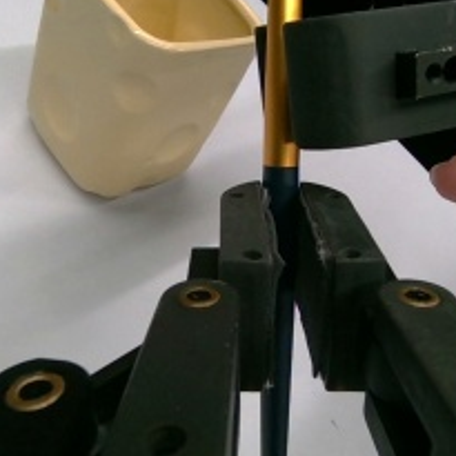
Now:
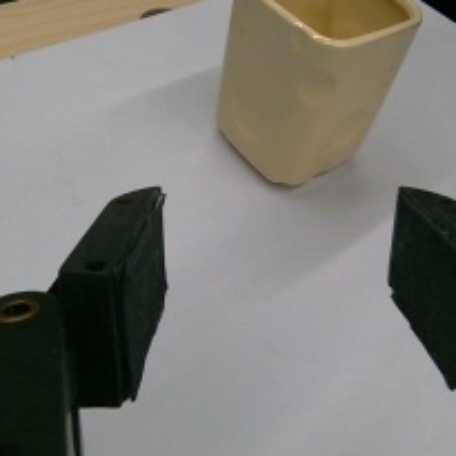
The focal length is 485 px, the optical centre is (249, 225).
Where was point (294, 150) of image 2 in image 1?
[110, 157]
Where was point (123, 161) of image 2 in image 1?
out of view
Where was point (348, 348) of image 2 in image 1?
hidden
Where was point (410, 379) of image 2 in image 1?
hidden
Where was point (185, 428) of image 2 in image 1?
out of view
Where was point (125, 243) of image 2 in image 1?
on the gripper
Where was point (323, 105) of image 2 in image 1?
[144, 113]
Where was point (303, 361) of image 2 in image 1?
hidden
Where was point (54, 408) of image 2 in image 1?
on the gripper
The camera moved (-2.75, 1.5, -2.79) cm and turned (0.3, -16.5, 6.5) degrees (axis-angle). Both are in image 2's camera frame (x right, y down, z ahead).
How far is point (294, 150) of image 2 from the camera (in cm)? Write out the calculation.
Same point in image 1: (110, 157)
Lens distortion: small
With the camera's turn undone = (110, 157) rotated by (-0.3, 16.5, -6.5) degrees = (247, 170)
Parallax in x = 247 - 294 = -47 px
Pixels from centre = 247 - 249 = -2 px
Depth = (focal length * move right - pixels from centre * move ahead) / parallax = (485 * (-2.75) - (-2) * (-2.79)) / (-47) = (-1333.75 - 5.58) / (-47) = -1339.33 / (-47) = 28.5 cm
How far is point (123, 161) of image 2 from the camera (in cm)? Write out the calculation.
Same point in image 1: out of view, so can't triangulate
Depth: about 30.7 cm
